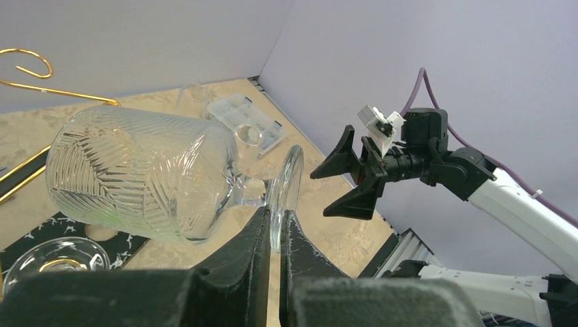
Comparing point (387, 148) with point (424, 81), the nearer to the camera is point (387, 148).
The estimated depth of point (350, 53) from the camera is 844 mm.
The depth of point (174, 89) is 827 mm.
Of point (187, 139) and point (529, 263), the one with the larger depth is point (529, 263).
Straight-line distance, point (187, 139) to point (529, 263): 900 mm.
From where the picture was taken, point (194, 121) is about 148 mm away.
